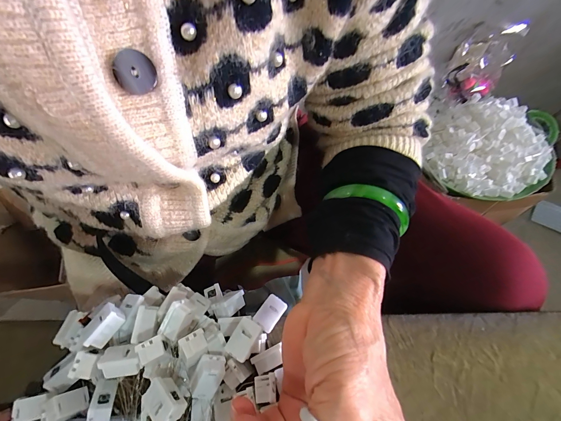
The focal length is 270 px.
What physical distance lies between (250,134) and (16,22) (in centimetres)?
12.5

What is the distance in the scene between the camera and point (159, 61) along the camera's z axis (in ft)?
0.483

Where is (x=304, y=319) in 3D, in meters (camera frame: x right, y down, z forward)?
(0.015, 0.067, 0.167)

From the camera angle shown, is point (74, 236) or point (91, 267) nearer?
point (74, 236)

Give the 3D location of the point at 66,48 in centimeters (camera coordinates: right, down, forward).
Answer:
(-7.9, -6.0, 10.0)

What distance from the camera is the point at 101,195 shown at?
0.671 ft

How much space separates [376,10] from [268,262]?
34.9 centimetres

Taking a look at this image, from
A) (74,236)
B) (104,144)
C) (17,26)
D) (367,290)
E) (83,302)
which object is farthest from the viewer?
(83,302)

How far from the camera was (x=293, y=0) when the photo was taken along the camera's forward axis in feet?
0.531

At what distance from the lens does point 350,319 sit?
148mm

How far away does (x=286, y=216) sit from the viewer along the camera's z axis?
1.119ft

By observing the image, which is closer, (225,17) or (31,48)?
(31,48)

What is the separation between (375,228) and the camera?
19.9 cm

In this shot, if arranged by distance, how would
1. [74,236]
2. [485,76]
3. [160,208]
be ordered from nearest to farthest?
[160,208]
[74,236]
[485,76]

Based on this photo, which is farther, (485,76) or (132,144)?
(485,76)

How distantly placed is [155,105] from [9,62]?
59 millimetres

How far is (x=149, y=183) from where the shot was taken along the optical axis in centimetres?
20.7

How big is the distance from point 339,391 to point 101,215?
0.731 feet

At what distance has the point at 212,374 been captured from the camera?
0.179 metres

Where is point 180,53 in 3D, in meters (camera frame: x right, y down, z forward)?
(-0.056, -0.087, 0.151)

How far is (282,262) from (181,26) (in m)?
0.374

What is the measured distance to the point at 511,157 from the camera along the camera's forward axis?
0.704m

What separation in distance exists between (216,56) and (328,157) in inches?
6.36
